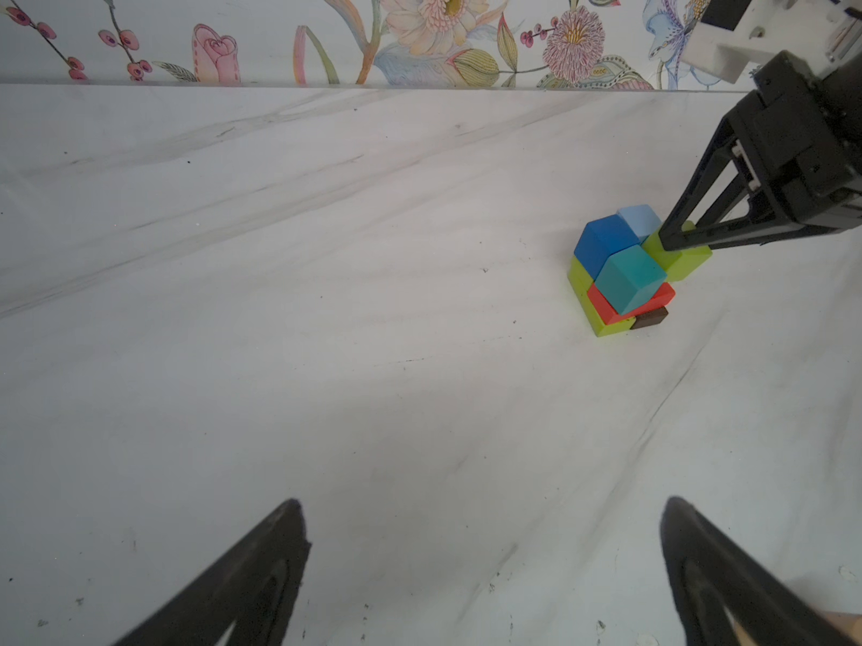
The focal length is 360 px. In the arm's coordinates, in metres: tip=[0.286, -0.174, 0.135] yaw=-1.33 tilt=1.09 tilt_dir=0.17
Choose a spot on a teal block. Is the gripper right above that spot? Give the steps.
Teal block: at (631, 276)
Where the gripper would land: (451, 558)
Offset right in the image ≈ 0.111 m
Offset up in the image ≈ 0.147 m
Image right, in the arm's axes = (cos(yaw), sin(yaw)) = (cos(-1.33), sin(-1.33)) = (0.238, -0.971)
Image up, in the arm's axes = (-sin(yaw), cos(yaw)) = (0.971, 0.238)
Move = offset right × image right + offset up × image up = 0.111 × (0.238, -0.971) + 0.147 × (0.971, 0.238) = (0.169, -0.073) m
Goal = tip + move = (0.286, -0.174) + (0.169, -0.073) = (0.455, -0.247) m
Distance to move = √(0.169² + (-0.073)²) = 0.184 m
Lined up (within 0.02 m)? 0.184 ≥ 0.02, so no
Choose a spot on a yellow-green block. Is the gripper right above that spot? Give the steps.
Yellow-green block: at (678, 263)
Where the gripper would land: (451, 558)
Offset right in the image ≈ 0.147 m
Offset up in the image ≈ 0.159 m
Image right, in the arm's axes = (cos(yaw), sin(yaw)) = (cos(-1.33), sin(-1.33)) = (0.238, -0.971)
Image up, in the arm's axes = (-sin(yaw), cos(yaw)) = (0.971, 0.238)
Move = offset right × image right + offset up × image up = 0.147 × (0.238, -0.971) + 0.159 × (0.971, 0.238) = (0.189, -0.105) m
Goal = tip + move = (0.286, -0.174) + (0.189, -0.105) = (0.475, -0.279) m
Distance to move = √(0.189² + (-0.105)²) = 0.216 m
Lined up (within 0.02 m)? 0.216 ≥ 0.02, so no
